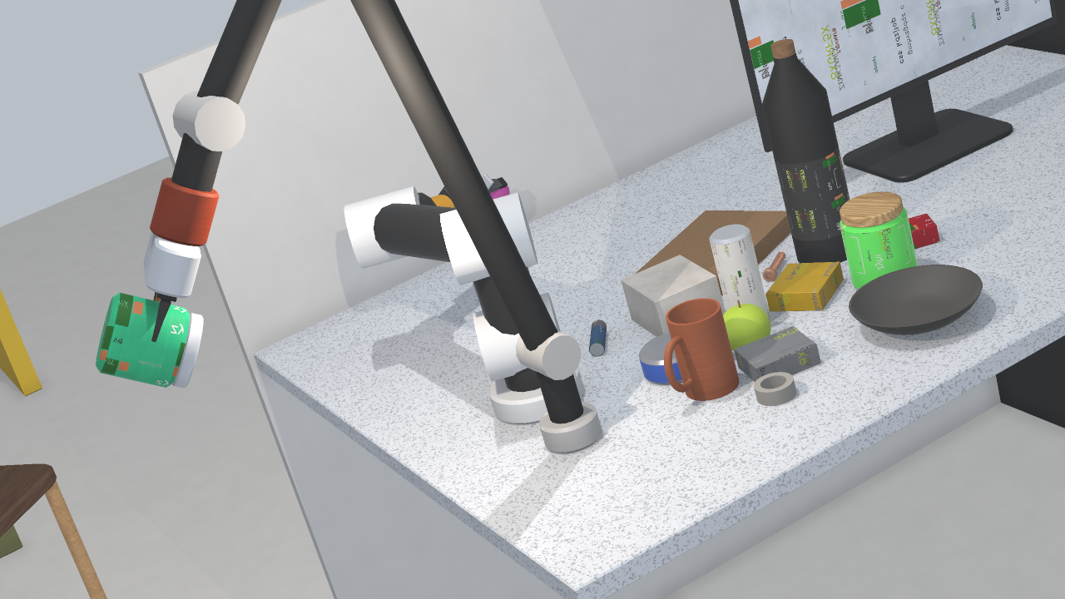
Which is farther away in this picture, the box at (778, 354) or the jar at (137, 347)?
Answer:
box
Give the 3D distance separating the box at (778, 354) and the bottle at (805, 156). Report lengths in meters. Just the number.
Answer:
0.33
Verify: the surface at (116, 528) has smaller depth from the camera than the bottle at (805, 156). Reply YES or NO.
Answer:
NO
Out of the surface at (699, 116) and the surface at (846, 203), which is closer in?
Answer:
surface at (846, 203)
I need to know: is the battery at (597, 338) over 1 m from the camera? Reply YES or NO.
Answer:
YES
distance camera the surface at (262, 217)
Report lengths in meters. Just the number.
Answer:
2.72
